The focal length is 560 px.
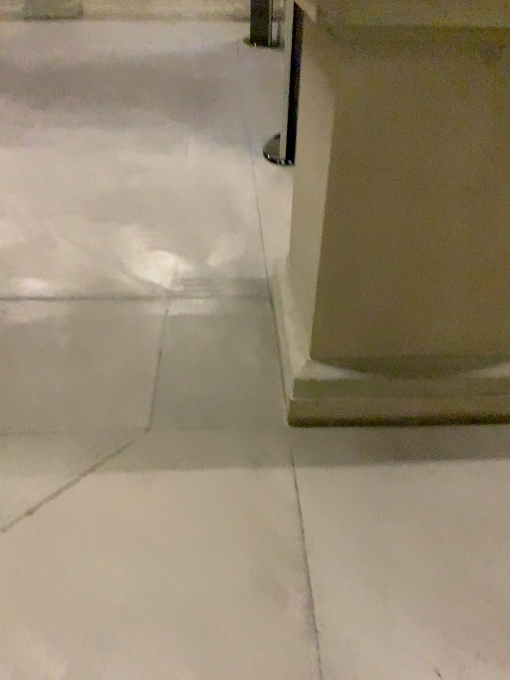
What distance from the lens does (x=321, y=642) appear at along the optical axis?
4.50 feet

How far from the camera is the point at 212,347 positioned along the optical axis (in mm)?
2314

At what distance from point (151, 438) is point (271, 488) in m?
0.46

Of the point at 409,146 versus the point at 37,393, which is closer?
the point at 409,146

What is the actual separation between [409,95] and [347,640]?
4.41 feet

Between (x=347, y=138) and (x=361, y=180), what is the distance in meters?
0.12

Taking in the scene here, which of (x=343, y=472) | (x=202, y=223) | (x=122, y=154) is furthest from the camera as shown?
(x=122, y=154)

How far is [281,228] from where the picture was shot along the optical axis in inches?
130

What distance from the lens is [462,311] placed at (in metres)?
1.78

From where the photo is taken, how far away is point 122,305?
101 inches

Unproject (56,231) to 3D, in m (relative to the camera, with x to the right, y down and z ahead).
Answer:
(-1.11, -0.57, 3.17)

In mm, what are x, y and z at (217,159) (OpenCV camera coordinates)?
(-266, -1276, 4152)

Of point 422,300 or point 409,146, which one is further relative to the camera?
point 422,300

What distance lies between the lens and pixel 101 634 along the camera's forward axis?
4.51 ft

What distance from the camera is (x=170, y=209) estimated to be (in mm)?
3441

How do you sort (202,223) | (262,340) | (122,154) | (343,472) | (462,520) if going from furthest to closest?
(122,154) → (202,223) → (262,340) → (343,472) → (462,520)

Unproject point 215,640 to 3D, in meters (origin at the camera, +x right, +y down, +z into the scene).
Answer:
(-0.09, 0.75, 1.37)

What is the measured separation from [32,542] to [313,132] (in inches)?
57.9

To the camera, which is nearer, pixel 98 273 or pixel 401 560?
pixel 401 560

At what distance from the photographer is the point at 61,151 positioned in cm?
436

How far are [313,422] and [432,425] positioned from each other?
42cm

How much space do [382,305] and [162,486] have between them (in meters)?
0.88

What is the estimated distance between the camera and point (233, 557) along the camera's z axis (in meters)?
1.55
